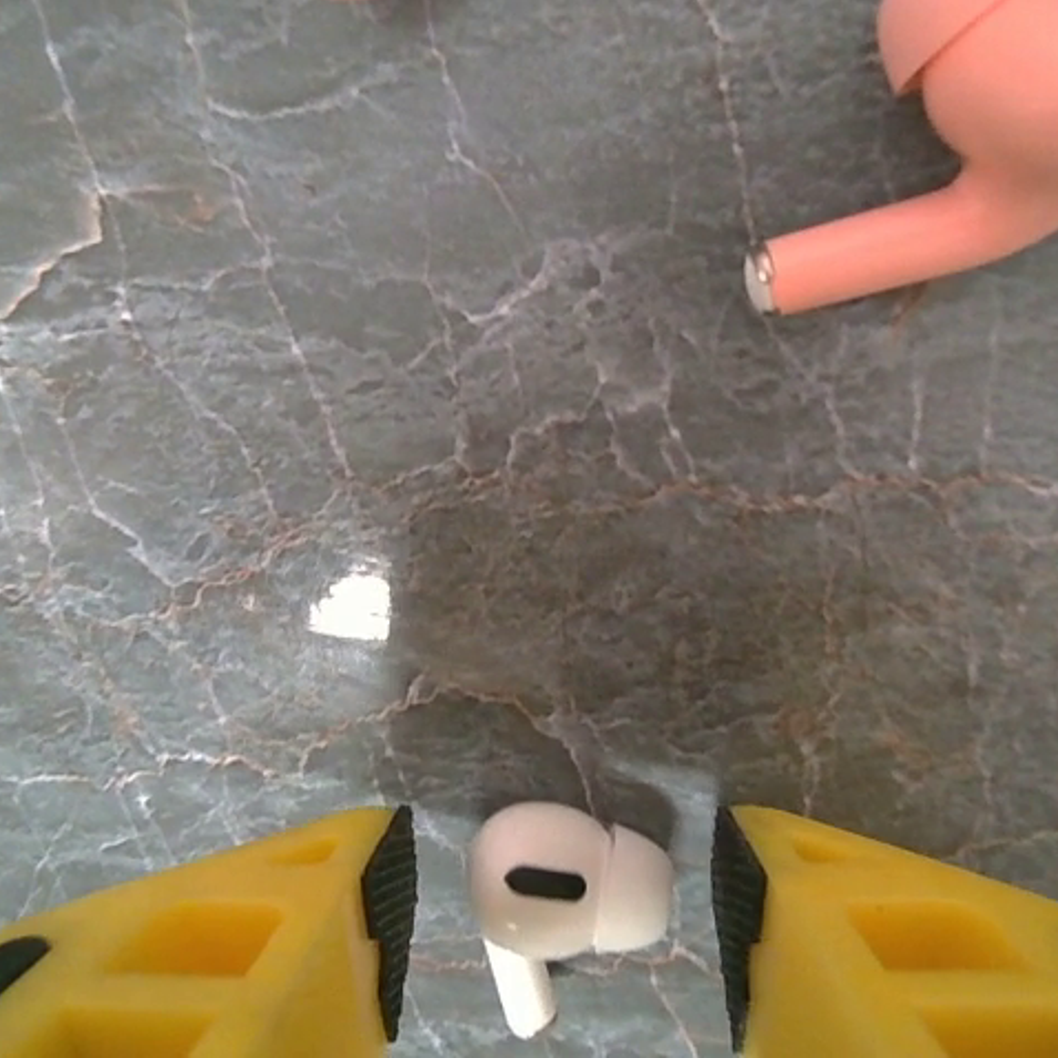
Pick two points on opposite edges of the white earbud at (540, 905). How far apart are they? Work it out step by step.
Actual span ≈ 2.1 cm
Opposite edges: (485, 947), (635, 833)
Apparent span = √((635 - 485)² + (947 - 833)²) = 188 px
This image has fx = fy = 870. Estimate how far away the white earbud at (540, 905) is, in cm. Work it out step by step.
Depth = focal length · actual span / apparent span = 870 · 2.1 / 188 = 9.7 cm
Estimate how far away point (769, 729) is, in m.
0.09
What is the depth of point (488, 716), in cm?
9.5
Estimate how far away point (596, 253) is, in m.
0.08
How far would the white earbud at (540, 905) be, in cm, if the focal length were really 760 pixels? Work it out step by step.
Depth = focal length · actual span / apparent span = 760 · 2.1 / 188 = 8.5 cm
